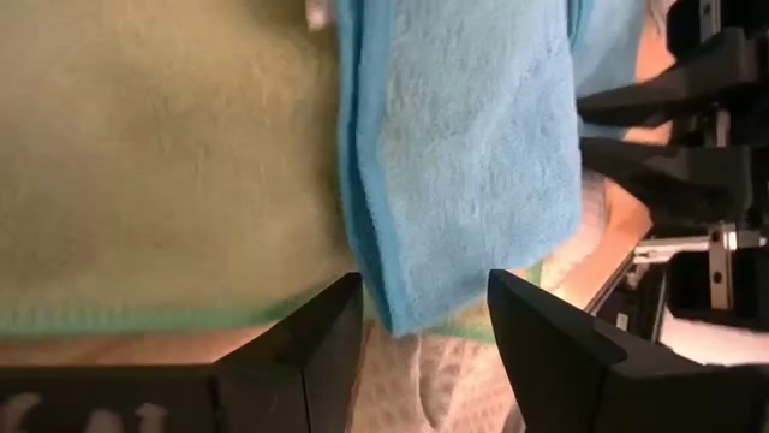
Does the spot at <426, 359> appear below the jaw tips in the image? Yes.
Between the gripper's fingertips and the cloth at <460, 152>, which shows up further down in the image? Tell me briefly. In the image, the gripper's fingertips appear further down.
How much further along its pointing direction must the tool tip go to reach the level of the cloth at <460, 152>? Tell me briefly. 0.6 inches ahead.
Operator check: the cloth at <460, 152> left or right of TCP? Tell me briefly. Right, judging by the image.
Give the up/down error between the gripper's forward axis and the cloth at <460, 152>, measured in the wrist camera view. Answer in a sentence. It's 1.4 inches up.
